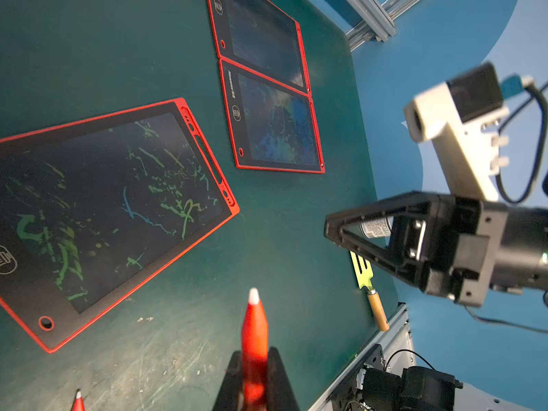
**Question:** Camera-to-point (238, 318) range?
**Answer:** 269 mm.

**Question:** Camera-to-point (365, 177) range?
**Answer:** 610 mm.

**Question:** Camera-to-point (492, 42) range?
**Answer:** 533 mm.

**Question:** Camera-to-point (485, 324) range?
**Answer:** 564 mm.

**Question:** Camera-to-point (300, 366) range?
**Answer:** 332 mm.

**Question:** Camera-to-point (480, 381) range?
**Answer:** 575 mm.

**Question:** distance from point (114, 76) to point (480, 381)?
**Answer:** 906 mm.

